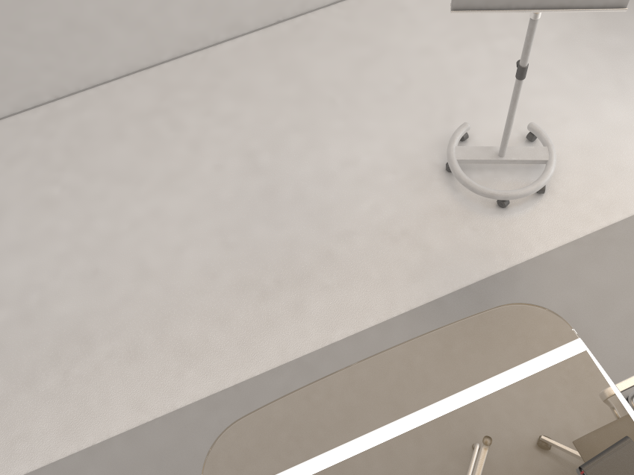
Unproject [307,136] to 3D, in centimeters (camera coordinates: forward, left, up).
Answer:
(365, 5, 56)

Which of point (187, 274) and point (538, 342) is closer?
point (538, 342)

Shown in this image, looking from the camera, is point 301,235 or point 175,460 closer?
point 175,460

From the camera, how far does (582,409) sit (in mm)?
2064

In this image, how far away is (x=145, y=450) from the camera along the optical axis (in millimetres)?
2856

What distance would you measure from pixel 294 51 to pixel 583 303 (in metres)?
2.21

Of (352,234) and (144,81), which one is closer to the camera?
(352,234)

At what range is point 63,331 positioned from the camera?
3188mm

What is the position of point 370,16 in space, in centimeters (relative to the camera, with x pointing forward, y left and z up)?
(410, -33, 137)

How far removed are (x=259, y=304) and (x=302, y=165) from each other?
83cm

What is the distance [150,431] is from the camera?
9.50ft

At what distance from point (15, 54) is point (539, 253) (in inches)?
116

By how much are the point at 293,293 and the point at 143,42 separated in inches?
71.4

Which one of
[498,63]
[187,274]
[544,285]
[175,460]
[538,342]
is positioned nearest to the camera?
[538,342]

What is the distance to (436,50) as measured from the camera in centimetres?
390

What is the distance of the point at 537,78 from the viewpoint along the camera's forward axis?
372 cm

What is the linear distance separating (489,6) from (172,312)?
1.95m

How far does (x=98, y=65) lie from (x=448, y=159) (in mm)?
2104

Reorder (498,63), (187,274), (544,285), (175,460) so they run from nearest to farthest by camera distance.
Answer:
(175,460) → (544,285) → (187,274) → (498,63)

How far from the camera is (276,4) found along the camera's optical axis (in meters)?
4.03

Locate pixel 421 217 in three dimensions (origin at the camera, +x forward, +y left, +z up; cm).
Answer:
(332, -53, 10)

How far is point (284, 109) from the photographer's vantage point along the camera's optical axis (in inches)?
148

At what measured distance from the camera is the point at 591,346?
114 inches
